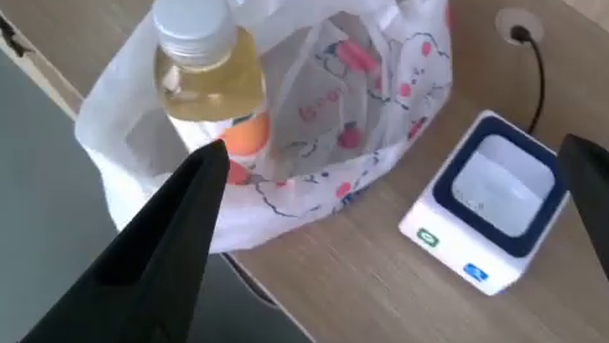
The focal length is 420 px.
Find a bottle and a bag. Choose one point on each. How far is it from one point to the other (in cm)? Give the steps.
Bottle: pixel (208, 65), depth ≈ 22.0 cm
Bag: pixel (338, 4), depth ≈ 42.1 cm
Gap in the image plane ≈ 12.6 cm
Depth gap = 42.1 - 22.0 = 20.1 cm
Distance = sqrt(gap in the image plane^2 + depth gap^2) = sqrt(12.6^2 + 20.1^2) = 23.7 cm
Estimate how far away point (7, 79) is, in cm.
115.8
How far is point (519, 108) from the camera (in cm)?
43.1
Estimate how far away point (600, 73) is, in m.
0.475
